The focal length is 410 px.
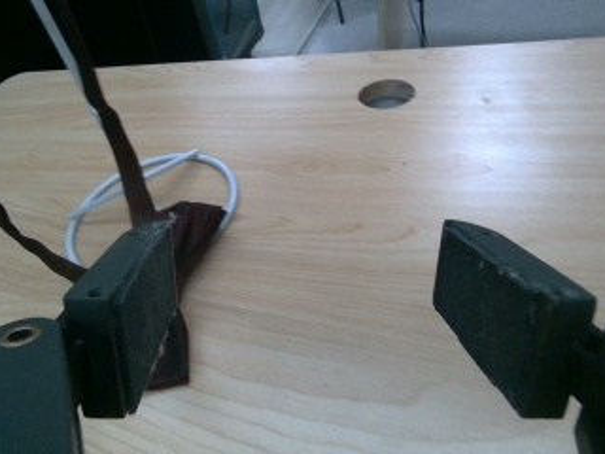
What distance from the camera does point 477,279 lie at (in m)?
0.087

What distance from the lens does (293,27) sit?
2064 millimetres

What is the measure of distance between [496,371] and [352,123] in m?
0.286

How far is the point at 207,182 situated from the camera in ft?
1.059

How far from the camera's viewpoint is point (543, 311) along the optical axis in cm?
7.0

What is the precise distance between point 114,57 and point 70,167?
0.989 meters

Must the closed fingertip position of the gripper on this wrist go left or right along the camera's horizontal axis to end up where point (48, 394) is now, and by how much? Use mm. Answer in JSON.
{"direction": "left", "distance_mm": 33}

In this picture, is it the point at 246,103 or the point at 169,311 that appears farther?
the point at 246,103

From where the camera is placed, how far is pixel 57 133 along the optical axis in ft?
1.394

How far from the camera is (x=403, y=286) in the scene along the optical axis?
23.4 centimetres

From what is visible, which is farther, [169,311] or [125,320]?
[169,311]

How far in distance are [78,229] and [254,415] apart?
0.207 meters

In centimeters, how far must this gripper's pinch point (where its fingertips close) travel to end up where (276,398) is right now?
11.9

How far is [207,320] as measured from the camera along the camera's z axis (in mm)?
237

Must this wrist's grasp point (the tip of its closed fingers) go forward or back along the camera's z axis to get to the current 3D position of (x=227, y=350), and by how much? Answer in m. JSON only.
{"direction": "forward", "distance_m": 0.109}

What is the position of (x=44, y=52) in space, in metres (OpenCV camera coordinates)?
(-0.658, -0.447, 0.997)

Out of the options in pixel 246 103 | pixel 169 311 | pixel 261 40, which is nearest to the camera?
pixel 169 311

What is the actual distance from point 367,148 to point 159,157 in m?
0.176

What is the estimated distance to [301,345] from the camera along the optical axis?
0.219m

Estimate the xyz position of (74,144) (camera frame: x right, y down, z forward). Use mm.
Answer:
(-232, -84, 401)

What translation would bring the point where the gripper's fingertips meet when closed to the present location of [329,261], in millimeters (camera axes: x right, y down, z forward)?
(16, 15, 140)

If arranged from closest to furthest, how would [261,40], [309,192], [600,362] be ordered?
[600,362] → [309,192] → [261,40]

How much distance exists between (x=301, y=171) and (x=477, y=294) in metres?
0.237

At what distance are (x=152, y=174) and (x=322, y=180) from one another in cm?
14.6

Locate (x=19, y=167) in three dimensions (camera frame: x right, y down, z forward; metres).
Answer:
(-0.283, -0.060, 0.390)

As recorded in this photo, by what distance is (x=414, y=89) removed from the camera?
365 millimetres

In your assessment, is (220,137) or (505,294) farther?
(220,137)
